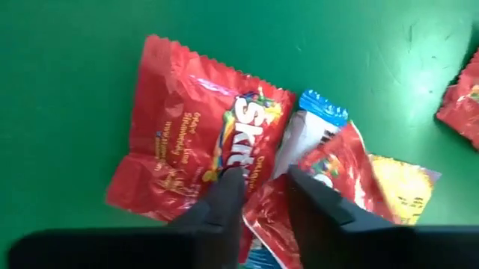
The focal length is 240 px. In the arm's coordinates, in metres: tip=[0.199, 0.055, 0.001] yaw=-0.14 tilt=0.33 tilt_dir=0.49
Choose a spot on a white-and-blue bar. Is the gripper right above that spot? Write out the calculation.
White-and-blue bar: at (307, 127)
Going straight down, the gripper lands at: (267, 176)
Gap right in the picture ≈ 0.022 m
Gap up in the picture ≈ 0.021 m
Picture right, in the arm's axes = (cos(yaw), sin(yaw)) = (cos(-0.14), sin(-0.14)) = (0.990, -0.140)
Picture up, in the arm's axes = (-sin(yaw), cos(yaw)) = (0.140, 0.990)
Move = gap right × picture right + gap up × picture up = 0.022 × (0.990, -0.140) + 0.021 × (0.140, 0.990) = (0.025, 0.018) m
Goal = tip + move = (0.199, 0.055) + (0.025, 0.018) = (0.224, 0.073) m
Distance to move = √(0.025² + 0.018²) = 0.031 m
Lined up (within 0.02 m)? 0.031 ≥ 0.02, so no
